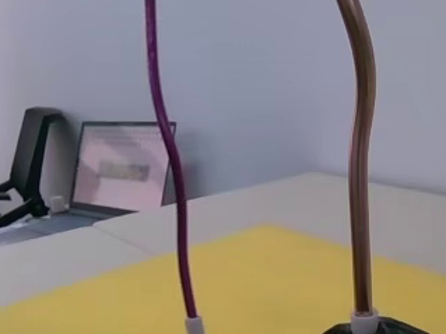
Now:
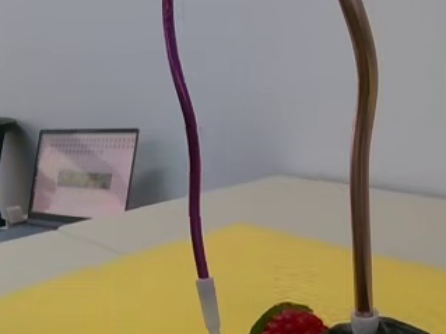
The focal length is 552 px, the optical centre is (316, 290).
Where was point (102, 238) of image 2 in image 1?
[134, 235]
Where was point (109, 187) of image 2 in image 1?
[147, 180]
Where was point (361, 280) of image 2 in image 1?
on the gripper
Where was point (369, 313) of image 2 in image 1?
on the gripper
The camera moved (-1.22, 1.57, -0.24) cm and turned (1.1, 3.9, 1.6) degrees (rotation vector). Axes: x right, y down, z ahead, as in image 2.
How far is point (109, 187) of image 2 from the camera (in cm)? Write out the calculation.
Same point in image 1: (147, 180)
Lens distortion: small
Corrected for the turn = (147, 180) rotated by (-1.1, -3.9, -1.6) degrees = (103, 194)
Disparity in y = 194 - 187 = 7 px, too small to triangulate
Depth ≈ 122.5 cm
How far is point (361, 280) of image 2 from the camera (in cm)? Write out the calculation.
Same point in image 1: it moves with the camera, so can't triangulate
Depth ≈ 9.9 cm
